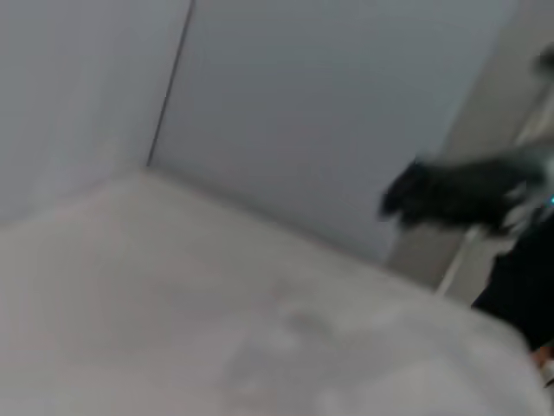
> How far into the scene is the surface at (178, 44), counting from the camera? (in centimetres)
71 cm
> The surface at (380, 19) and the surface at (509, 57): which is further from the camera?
The surface at (509, 57)
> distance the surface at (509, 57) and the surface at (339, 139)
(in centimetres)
121 cm
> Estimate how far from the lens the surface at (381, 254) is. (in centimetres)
75 cm
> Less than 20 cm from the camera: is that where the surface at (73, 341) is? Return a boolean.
False
